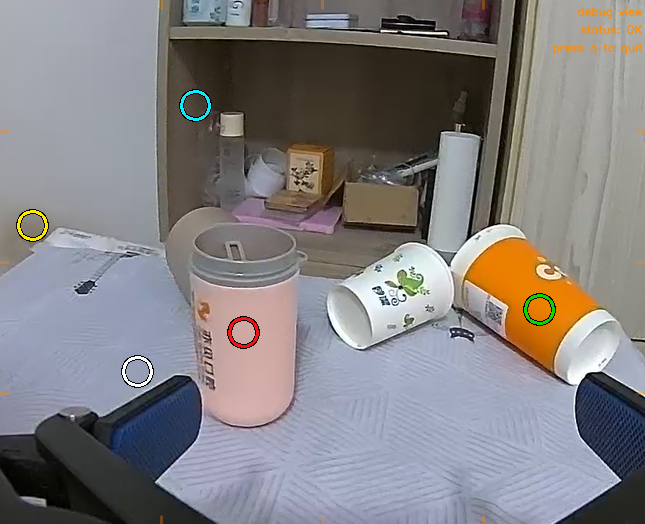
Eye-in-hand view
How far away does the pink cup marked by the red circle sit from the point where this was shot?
31.0 cm
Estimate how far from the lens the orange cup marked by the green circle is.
40.8 cm
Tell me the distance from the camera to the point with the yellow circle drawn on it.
136.1 cm
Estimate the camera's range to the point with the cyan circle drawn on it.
90.6 cm
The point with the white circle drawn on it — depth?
39.3 cm
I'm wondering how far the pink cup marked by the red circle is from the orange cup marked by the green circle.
22.3 cm
